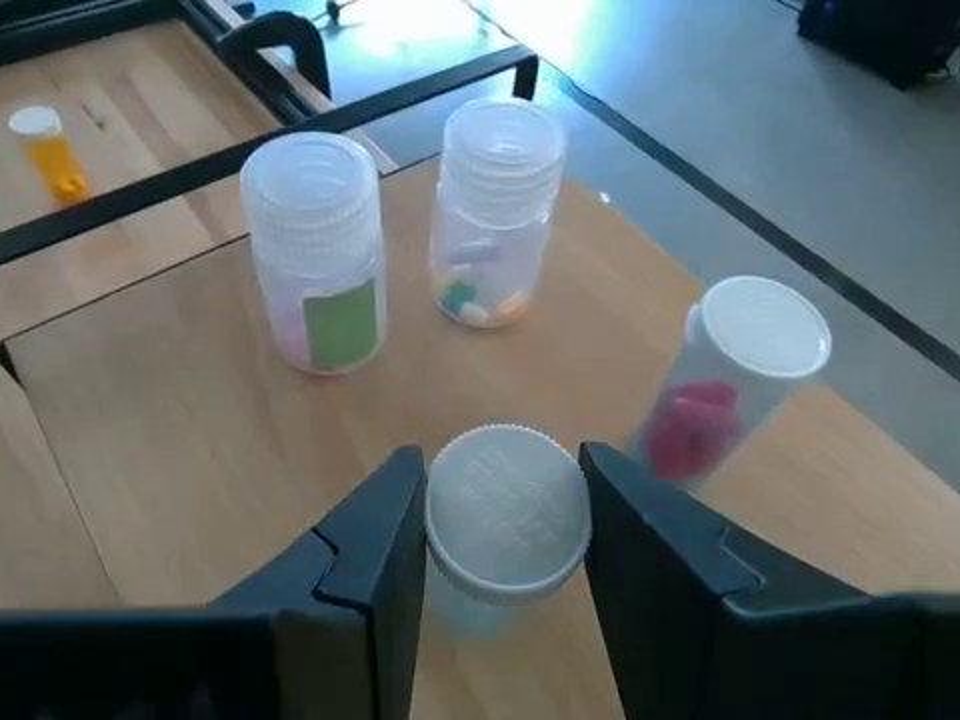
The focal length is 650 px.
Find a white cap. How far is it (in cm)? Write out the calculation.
Location: (505, 513)
Endpoints: (509, 427), (509, 603)
Span in pixels = 603 − 427 = 176 px
Actual span ≈ 2.6 cm
Distance = focal length × actual span / span in pixels = 650 × 2.6 / 176 = 9.6 cm
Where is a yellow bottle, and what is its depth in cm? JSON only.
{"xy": [35, 123], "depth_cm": 38.5}
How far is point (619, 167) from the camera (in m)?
1.841
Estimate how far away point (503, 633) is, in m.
0.152
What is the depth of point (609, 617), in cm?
8.7
